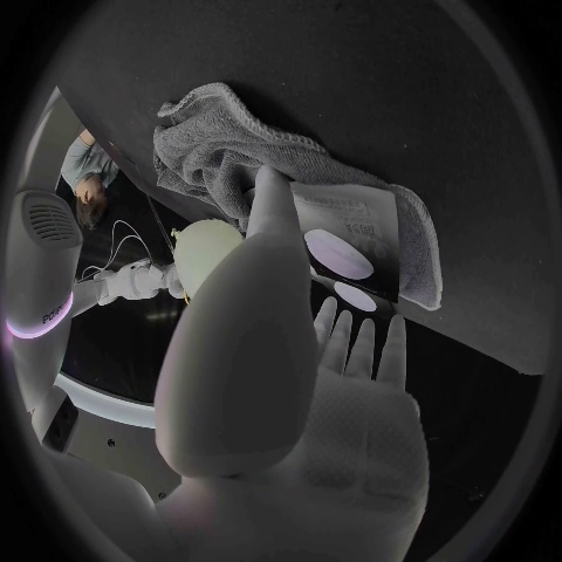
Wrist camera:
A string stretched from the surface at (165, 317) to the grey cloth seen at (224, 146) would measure 158 cm.
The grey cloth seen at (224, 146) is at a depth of 8 cm.
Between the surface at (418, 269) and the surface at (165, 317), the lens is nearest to the surface at (418, 269).
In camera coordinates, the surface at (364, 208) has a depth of 8 cm.
